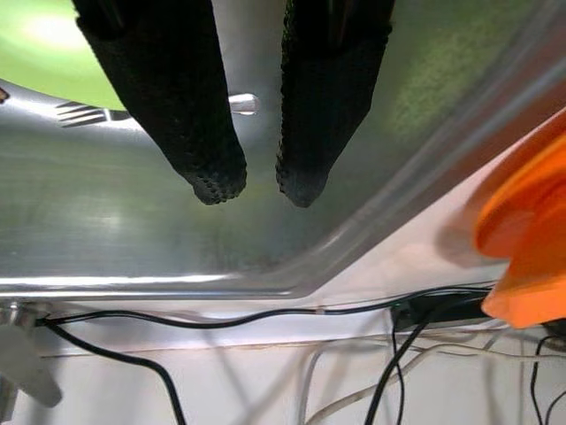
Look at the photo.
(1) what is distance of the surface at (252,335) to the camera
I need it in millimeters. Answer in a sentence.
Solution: The depth of the surface at (252,335) is 408 mm.
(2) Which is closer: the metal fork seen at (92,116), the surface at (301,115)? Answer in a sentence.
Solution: In this photo, of the metal fork seen at (92,116) and the surface at (301,115), the one closer to the camera is the surface at (301,115).
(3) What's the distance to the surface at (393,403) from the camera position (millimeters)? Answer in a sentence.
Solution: In camera coordinates, the surface at (393,403) has a depth of 421 mm.
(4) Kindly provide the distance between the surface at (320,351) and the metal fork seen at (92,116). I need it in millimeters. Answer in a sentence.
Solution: The distance separating the surface at (320,351) and the metal fork seen at (92,116) is roughly 359 mm.
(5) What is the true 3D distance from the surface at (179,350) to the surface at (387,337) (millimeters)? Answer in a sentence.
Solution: Between the surface at (179,350) and the surface at (387,337), the distance is 264 mm.
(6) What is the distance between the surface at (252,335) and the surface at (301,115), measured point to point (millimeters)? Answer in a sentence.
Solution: Taking depth into account, the surface at (252,335) and the surface at (301,115) are 377 mm apart.
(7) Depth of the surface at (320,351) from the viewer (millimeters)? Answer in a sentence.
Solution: Along the camera's viewing axis, the surface at (320,351) is 433 mm out.
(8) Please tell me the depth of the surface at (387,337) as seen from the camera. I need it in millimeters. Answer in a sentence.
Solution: In camera coordinates, the surface at (387,337) has a depth of 466 mm.
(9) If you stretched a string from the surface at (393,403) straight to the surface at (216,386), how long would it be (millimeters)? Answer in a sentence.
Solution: A straight line from the surface at (393,403) to the surface at (216,386) would be 211 mm long.
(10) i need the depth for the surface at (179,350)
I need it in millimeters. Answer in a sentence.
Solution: The range from the camera to the surface at (179,350) is 384 mm.
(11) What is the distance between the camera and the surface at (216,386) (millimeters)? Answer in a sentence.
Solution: The surface at (216,386) sits 378 mm from the camera.
